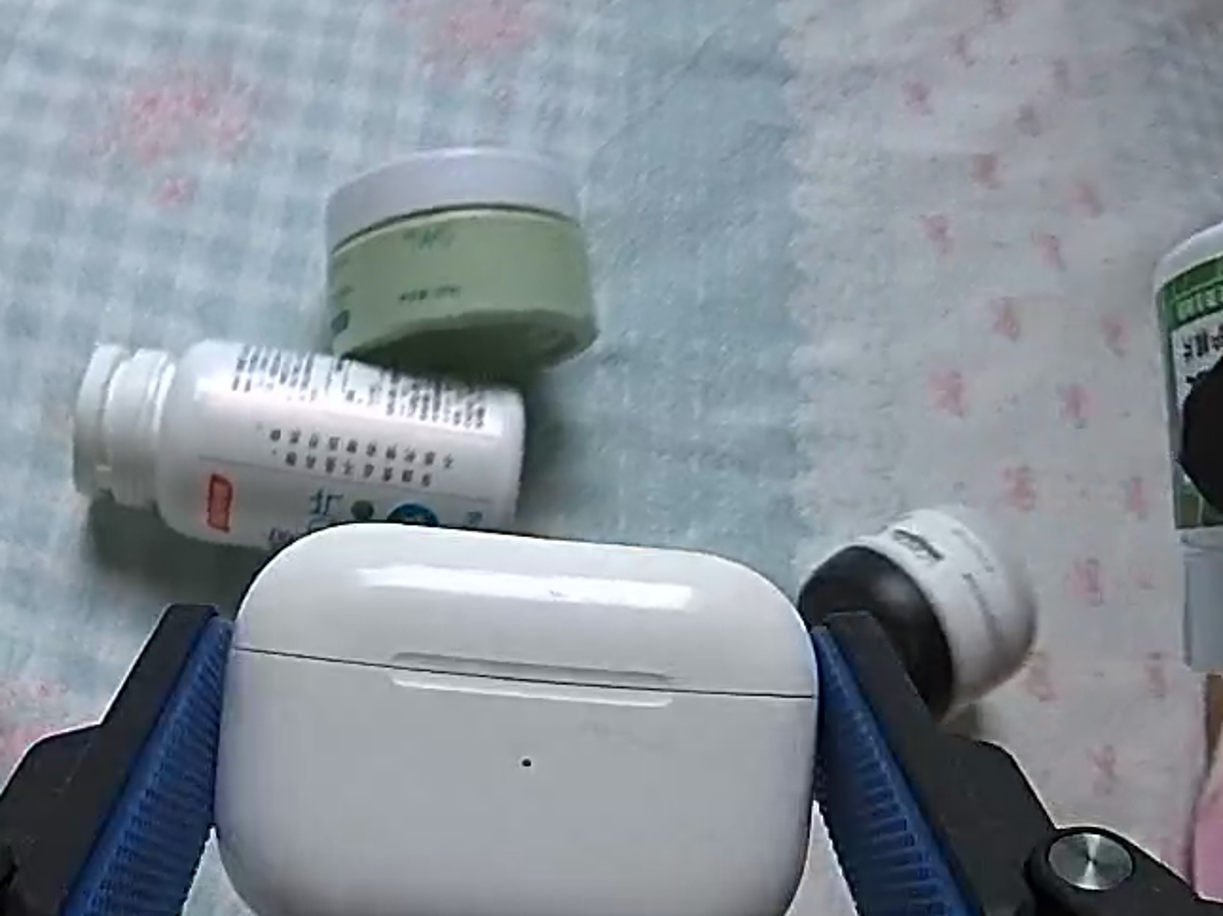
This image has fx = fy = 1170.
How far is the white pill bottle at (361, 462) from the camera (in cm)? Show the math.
True size ≈ 10.7 cm
Endpoints: (72, 428), (522, 481)
Apparent size = √((522 - 72)² + (481 - 428)²) = 453 px
Depth = focal length · true size / apparent size = 1170 · 10.7 / 453 = 27.6 cm
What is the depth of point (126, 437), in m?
0.262
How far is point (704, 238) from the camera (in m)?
0.363
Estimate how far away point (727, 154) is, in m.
0.380
